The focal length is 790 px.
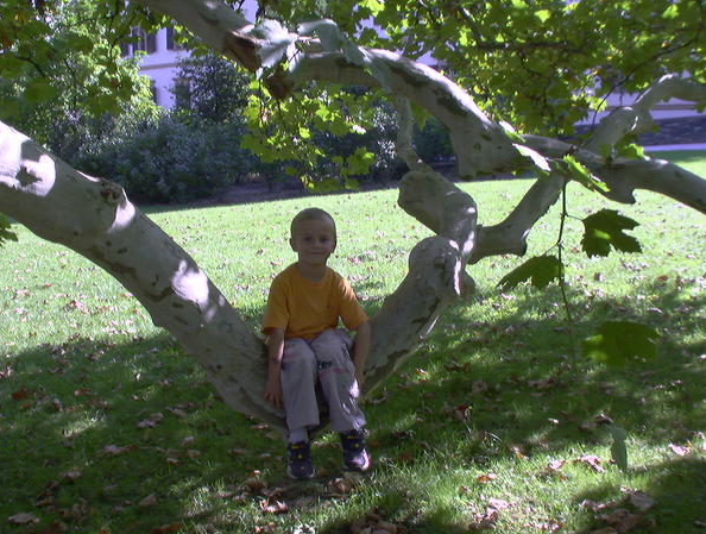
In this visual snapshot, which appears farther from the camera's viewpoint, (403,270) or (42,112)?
(42,112)

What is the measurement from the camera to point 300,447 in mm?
3577

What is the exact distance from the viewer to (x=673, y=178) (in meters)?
4.02

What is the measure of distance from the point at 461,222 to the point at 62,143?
73.7 ft

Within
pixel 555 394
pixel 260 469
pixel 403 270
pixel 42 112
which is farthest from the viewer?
pixel 42 112

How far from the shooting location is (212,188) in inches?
840

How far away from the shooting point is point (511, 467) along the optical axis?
14.2 feet

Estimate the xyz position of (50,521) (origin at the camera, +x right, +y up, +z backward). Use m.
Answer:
(-1.56, -1.31, -4.05)

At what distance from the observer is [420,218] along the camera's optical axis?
413 centimetres

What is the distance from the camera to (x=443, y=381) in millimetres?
5746

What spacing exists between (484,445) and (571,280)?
4.53 metres

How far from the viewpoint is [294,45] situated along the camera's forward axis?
2.08 m

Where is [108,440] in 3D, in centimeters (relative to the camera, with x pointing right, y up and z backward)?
(-157, -111, -505)

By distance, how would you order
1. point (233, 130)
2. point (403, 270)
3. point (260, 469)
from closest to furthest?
point (260, 469)
point (403, 270)
point (233, 130)

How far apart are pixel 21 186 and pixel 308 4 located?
4169 millimetres

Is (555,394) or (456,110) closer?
(456,110)

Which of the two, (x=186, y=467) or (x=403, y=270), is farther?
(x=403, y=270)

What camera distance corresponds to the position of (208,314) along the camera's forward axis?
294 cm

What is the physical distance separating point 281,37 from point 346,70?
3.54 feet

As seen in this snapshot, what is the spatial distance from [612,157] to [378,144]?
17.8m

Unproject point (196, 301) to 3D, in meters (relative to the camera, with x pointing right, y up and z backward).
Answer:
(-0.58, -0.13, -2.89)

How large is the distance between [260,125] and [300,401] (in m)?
3.47

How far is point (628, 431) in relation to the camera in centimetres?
477
